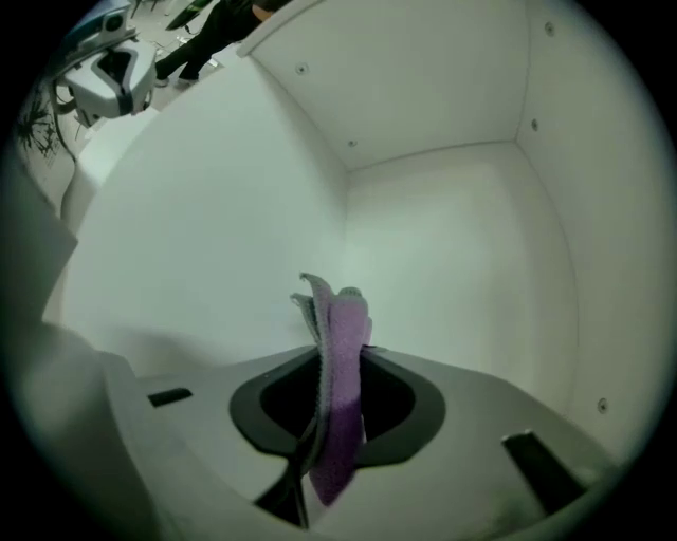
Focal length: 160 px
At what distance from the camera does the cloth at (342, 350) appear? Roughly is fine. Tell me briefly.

Around 4 inches.

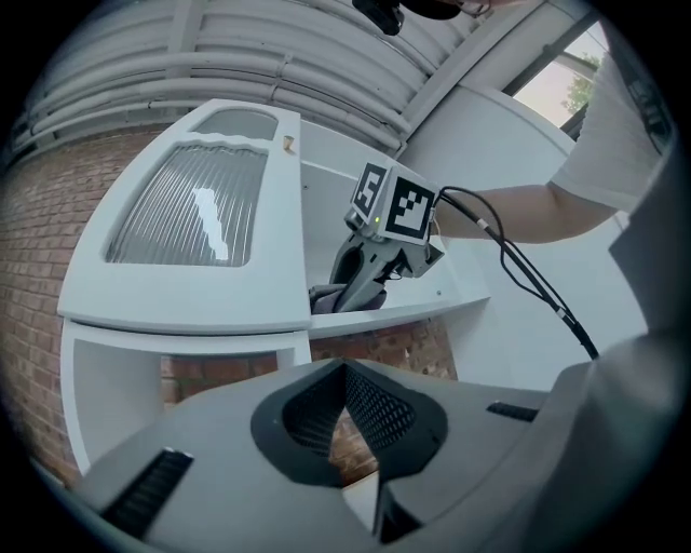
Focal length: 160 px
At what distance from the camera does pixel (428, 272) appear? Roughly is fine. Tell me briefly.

Around 18 inches.

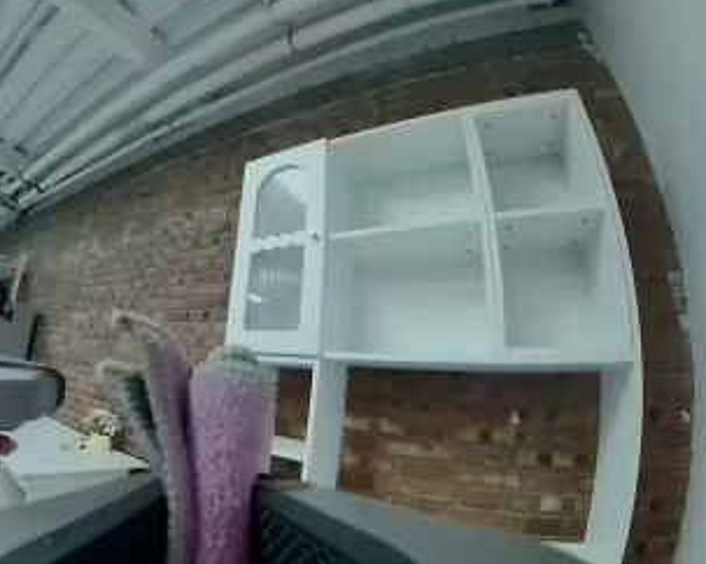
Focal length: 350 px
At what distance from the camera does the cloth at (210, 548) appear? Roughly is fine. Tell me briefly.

Around 3 inches.

